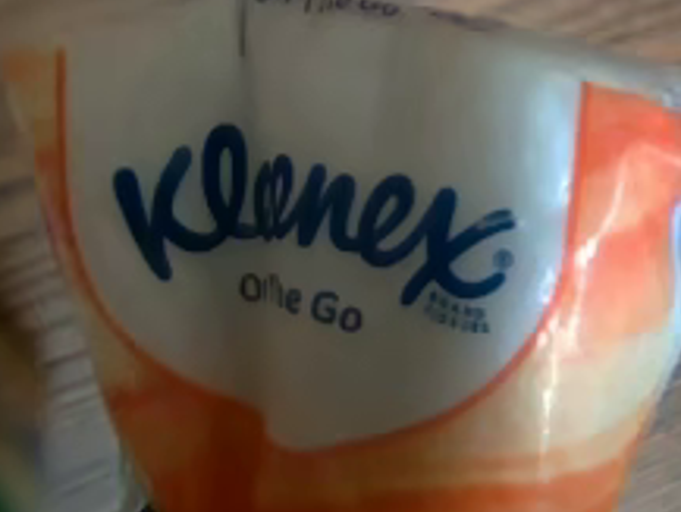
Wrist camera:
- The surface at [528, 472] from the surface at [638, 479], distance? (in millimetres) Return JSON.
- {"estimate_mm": 216}
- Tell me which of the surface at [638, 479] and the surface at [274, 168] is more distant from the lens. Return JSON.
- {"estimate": "surface at [638, 479]"}
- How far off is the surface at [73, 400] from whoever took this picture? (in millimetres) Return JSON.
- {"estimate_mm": 229}
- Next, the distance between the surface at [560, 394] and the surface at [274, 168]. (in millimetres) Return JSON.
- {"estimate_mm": 24}
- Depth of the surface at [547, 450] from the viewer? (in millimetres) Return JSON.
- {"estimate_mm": 66}
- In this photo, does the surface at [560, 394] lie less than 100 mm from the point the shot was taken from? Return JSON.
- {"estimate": true}
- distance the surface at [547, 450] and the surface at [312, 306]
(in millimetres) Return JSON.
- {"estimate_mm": 18}
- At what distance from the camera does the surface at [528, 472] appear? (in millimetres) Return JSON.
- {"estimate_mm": 66}
